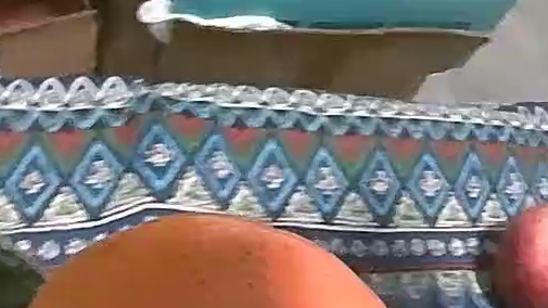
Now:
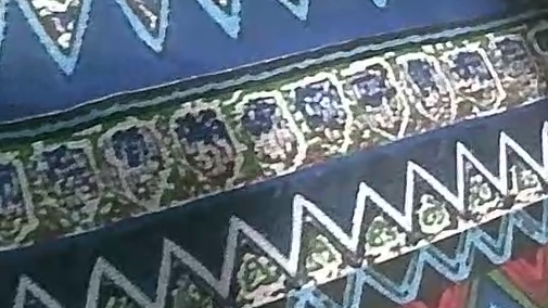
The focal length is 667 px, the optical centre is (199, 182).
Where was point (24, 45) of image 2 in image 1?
out of view
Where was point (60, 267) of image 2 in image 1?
out of view
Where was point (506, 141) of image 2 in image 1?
out of view
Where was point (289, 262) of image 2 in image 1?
out of view
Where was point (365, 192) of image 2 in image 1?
out of view
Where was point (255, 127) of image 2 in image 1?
out of view
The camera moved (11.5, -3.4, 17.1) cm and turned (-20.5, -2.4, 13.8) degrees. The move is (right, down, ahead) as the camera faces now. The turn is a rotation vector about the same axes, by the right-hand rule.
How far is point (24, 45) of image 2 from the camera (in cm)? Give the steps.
In image 1: out of view, so can't triangulate
Depth ~ 16.9 cm
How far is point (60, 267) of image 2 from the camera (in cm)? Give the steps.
In image 1: out of view, so can't triangulate
Depth ~ 15.5 cm
